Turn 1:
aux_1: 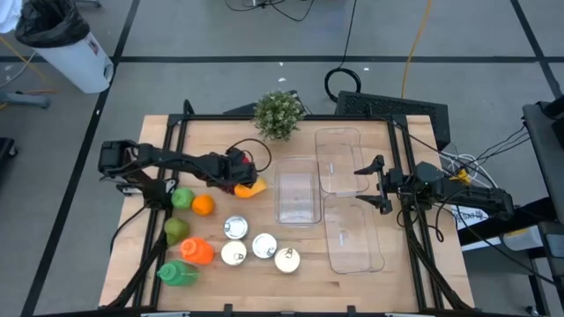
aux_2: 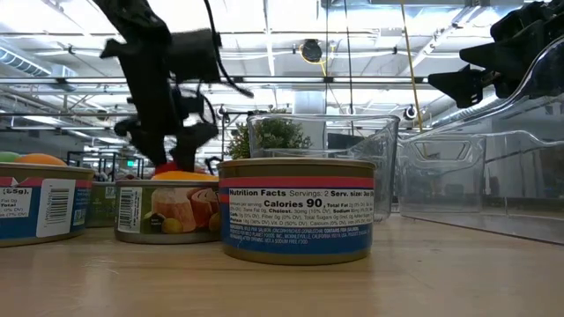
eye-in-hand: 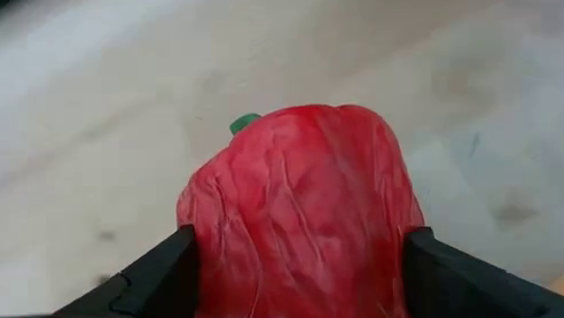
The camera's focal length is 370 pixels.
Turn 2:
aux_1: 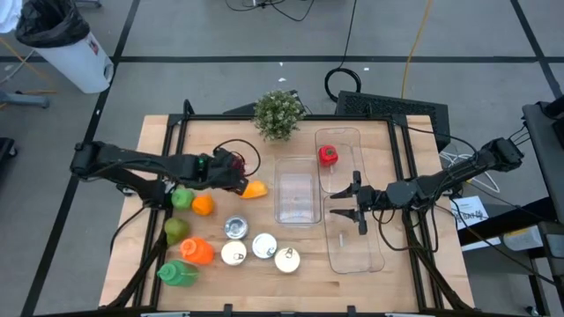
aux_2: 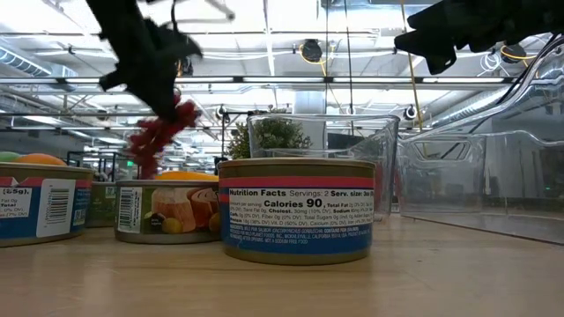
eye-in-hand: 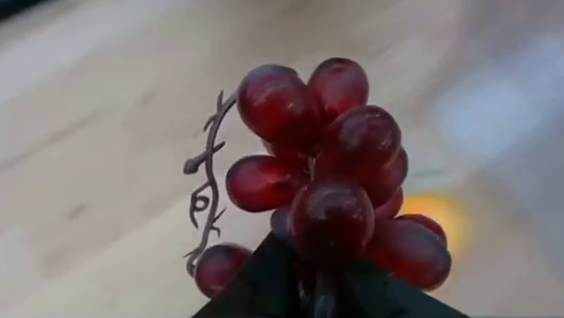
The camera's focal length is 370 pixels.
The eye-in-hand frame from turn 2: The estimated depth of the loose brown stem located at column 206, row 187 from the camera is 258 mm.
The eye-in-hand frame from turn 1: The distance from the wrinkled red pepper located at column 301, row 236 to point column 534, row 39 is 168 mm.
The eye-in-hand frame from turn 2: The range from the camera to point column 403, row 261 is 95 mm.
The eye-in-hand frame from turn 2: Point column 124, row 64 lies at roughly 294 mm from the camera.
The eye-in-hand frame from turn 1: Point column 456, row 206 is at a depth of 167 mm.
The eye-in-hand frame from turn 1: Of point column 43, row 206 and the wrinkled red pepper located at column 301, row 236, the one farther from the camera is point column 43, row 206.
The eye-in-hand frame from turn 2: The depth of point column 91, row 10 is 310 mm.
